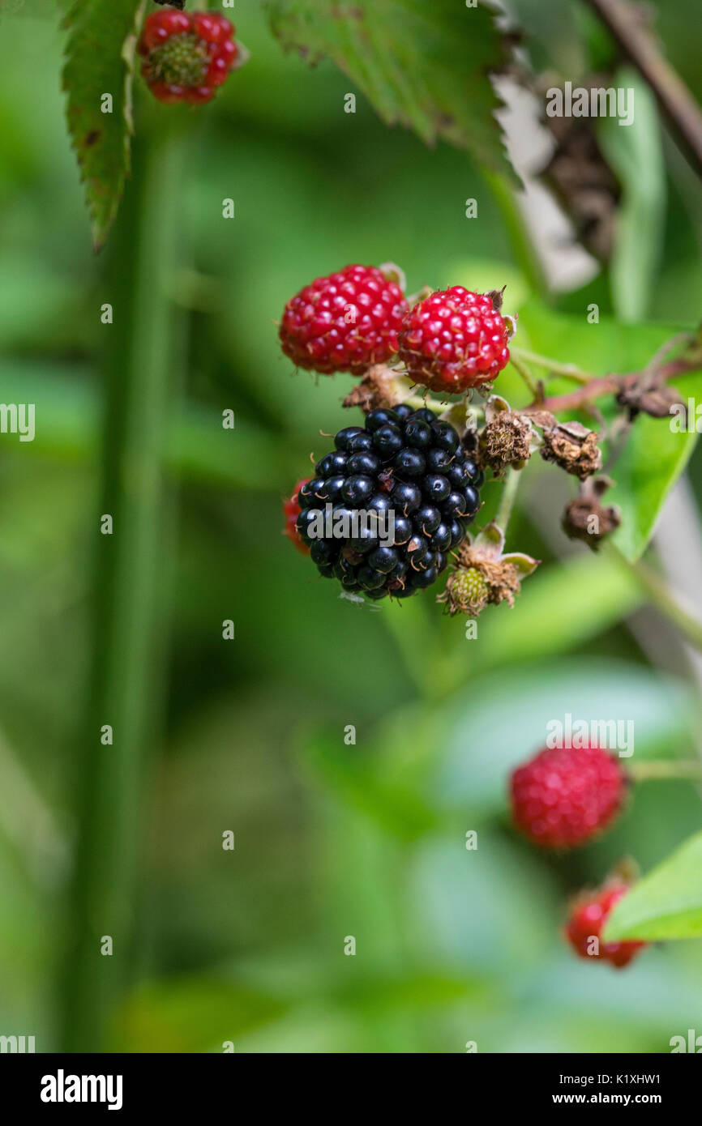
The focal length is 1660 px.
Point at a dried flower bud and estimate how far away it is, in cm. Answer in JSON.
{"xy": [485, 574], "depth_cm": 17.0}
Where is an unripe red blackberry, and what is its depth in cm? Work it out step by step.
Pixel: (344, 321)
Edge pixels: (283, 349), (402, 294)
Apparent size = sqrt((402 - 283)^2 + (349 - 294)^2) = 131 px
Real size: about 1.4 cm
Distance from the camera = focal length * real size / apparent size = 1660 * 1.4 / 131 = 17.7 cm
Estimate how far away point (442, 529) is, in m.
0.165
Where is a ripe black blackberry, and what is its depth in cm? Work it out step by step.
Pixel: (398, 490)
Edge pixels: (340, 580), (441, 422)
Apparent size = sqrt((441 - 340)^2 + (580 - 422)^2) = 188 px
Real size: about 1.9 cm
Distance from the camera = focal length * real size / apparent size = 1660 * 1.9 / 188 = 16.8 cm
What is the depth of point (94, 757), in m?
0.256
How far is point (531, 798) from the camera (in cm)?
22.0
